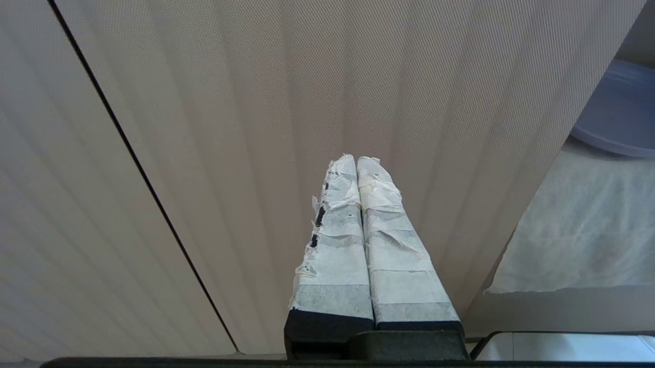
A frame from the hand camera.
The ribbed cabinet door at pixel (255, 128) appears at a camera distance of 289 mm.
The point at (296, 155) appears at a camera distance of 311 mm.
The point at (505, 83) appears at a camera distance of 267 mm.
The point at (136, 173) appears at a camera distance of 320 mm.
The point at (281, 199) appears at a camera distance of 348 mm.
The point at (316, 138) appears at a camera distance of 298 mm.
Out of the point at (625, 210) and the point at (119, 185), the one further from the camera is the point at (625, 210).
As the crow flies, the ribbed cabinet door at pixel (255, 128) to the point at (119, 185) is 157 mm.
